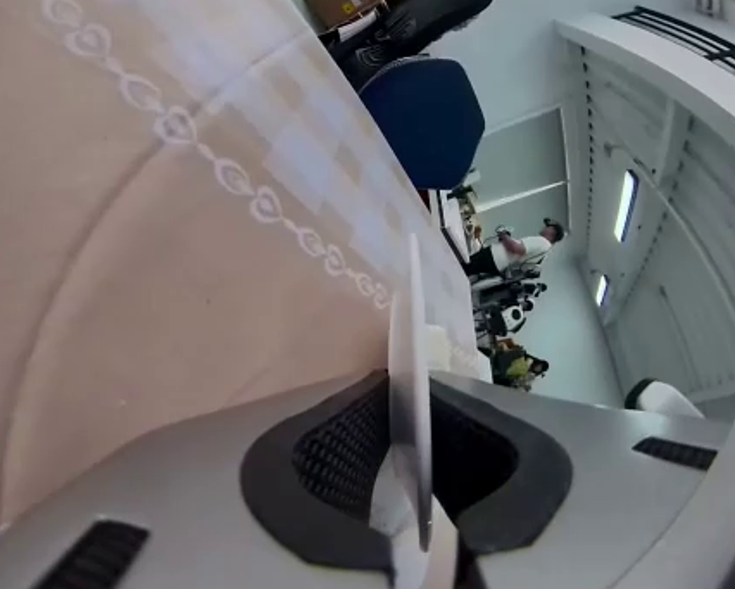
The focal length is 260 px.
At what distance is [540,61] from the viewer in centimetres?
186.8

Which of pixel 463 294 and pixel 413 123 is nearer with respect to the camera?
pixel 463 294

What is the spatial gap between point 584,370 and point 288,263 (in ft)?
19.656

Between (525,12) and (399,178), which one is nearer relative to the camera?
(399,178)

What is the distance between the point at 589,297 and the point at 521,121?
12.519 feet

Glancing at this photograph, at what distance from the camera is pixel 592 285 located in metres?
4.171

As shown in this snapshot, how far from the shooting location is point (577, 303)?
4.376m

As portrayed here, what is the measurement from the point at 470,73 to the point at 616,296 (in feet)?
13.357

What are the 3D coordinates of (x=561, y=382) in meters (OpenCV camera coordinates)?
(3.690, 1.880, 4.307)

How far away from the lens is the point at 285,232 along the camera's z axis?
0.117m

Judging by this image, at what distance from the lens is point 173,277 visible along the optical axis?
3.08 inches

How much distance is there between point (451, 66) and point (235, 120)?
2.436 ft

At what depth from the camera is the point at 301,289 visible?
0.122 metres

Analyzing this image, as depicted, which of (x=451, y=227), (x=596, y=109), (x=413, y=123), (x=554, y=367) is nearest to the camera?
(x=413, y=123)

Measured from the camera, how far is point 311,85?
0.479ft

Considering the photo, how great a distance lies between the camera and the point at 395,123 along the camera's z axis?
2.097ft

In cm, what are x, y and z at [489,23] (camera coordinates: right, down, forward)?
(127.5, -285.2, 165.7)
